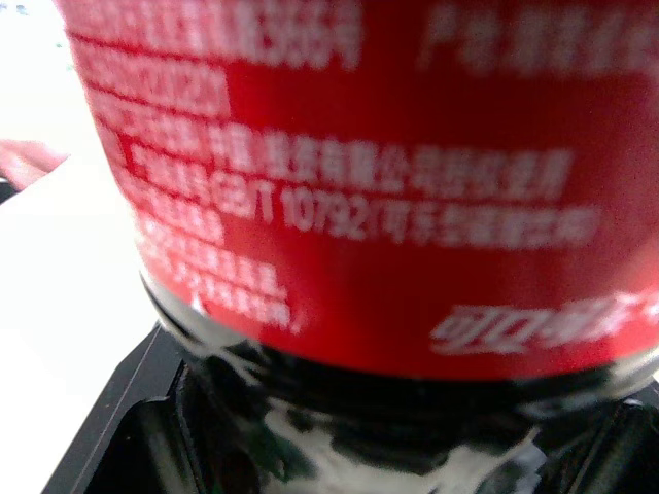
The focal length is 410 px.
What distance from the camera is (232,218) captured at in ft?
0.159

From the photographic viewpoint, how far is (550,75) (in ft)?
0.118

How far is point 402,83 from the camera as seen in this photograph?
3.7 cm

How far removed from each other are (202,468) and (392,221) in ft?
0.180

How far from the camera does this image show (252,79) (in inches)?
1.59

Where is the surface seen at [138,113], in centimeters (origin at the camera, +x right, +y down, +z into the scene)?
(-2.2, -1.6, 4.7)

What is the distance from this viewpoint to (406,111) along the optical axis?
0.038 m

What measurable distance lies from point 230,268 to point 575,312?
4.1 cm

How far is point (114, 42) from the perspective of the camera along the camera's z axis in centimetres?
4.5

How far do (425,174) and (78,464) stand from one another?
0.057 metres

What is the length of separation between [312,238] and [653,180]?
3.5cm

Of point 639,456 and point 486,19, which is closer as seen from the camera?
point 486,19

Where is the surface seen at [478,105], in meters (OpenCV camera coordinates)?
(0.014, -0.013, 0.037)

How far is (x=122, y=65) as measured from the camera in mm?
46

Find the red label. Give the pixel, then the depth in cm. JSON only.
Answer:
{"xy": [360, 206], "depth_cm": 4.3}

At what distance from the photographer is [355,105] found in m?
0.039
